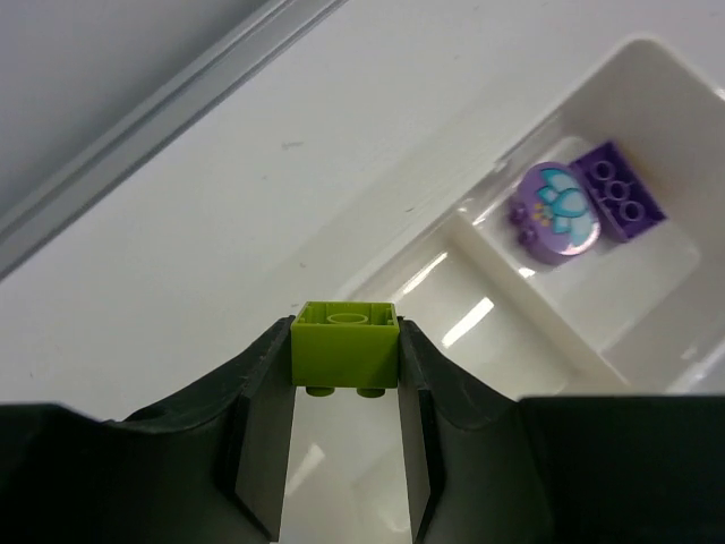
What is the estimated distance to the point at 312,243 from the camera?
0.32 m

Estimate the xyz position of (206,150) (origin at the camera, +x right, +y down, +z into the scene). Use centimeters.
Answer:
(-12.3, -9.4, 33.9)

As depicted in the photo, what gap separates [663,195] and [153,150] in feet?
1.20

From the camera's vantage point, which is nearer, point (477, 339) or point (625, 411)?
point (625, 411)

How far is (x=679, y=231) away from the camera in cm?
29.7

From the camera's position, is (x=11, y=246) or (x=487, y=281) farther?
(x=11, y=246)

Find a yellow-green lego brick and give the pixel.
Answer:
(346, 350)

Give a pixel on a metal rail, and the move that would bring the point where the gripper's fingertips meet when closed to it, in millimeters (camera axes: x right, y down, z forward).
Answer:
(147,124), offset (-165, -135, 197)

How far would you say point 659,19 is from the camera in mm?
320

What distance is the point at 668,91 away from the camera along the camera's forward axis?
9.30 inches

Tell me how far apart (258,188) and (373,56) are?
13.4 cm

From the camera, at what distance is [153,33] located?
1.062 ft

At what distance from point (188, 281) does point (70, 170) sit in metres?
0.13

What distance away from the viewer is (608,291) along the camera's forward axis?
0.969 feet

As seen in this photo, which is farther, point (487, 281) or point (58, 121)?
point (58, 121)

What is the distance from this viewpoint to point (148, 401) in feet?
1.04

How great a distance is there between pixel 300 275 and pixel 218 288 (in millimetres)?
62

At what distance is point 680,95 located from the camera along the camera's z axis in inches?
9.20

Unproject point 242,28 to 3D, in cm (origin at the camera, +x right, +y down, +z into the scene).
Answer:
(-9.7, -19.1, 34.5)
